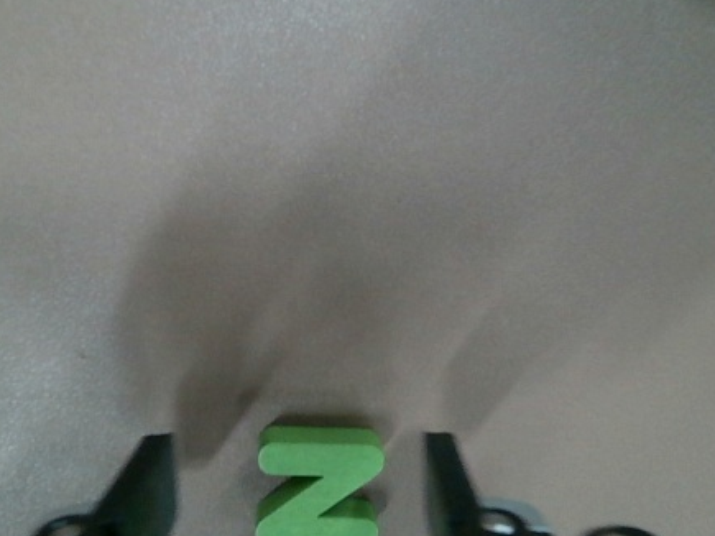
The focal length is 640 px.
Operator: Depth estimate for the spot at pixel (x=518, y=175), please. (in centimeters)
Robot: 15.9 cm, roughly.
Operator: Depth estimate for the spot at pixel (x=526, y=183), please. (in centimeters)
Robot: 15.9 cm, roughly.
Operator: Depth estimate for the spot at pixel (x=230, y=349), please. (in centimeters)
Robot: 16.1 cm, roughly.
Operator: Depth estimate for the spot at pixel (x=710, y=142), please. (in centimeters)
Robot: 16.2 cm, roughly.
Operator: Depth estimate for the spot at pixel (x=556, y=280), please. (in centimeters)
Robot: 16.6 cm, roughly.
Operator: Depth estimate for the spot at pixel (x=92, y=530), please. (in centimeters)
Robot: 11.4 cm, roughly.
